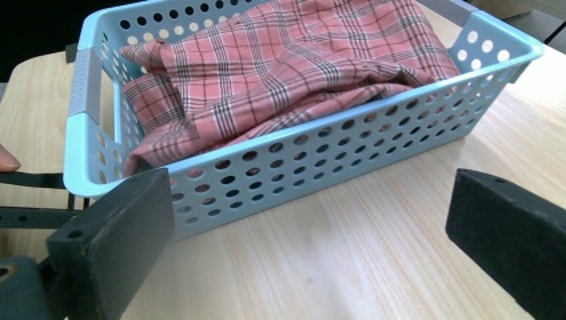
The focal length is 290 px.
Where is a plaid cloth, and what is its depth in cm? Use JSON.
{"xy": [295, 62], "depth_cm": 18.6}
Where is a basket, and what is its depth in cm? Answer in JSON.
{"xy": [250, 176], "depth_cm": 17.4}
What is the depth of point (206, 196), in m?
0.17
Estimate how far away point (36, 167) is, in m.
0.25
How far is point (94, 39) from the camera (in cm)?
22.8
